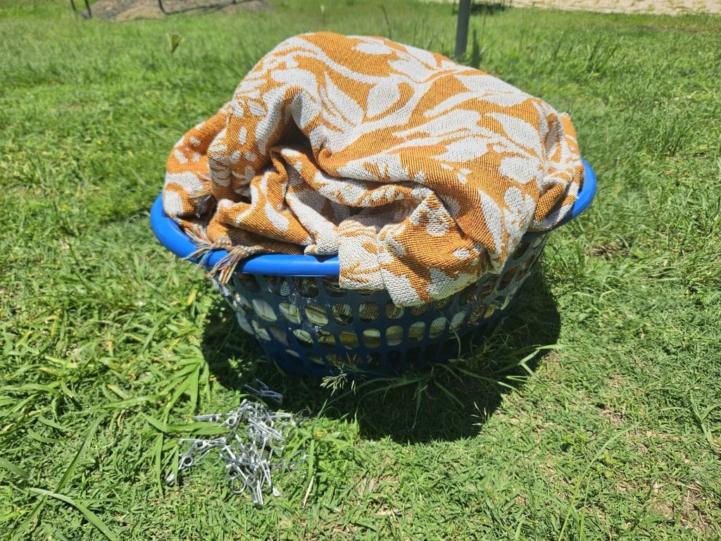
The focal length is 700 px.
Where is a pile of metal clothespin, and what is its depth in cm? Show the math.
Position in the image: (247, 446)
Endpoints: (168, 483), (296, 423)
Size in the image = sqrt((296 - 168)**2 + (483 - 423)**2) = 141 px
Real size ~ 17.8 cm
Distance from the camera = focal length * real size / size in the image = 700 * 17.8 / 141 = 88.4 cm
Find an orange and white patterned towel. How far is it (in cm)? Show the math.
Position in the image: (373, 165)
Endpoints: (169, 159), (581, 174)
Size in the image = sqrt((581 - 169)**2 + (174 - 159)**2) = 412 px
Real size ~ 47.8 cm
Distance from the camera = focal length * real size / size in the image = 700 * 47.8 / 412 = 81.2 cm
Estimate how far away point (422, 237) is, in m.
0.72
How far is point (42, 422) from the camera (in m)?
0.91
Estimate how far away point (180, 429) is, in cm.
89.1
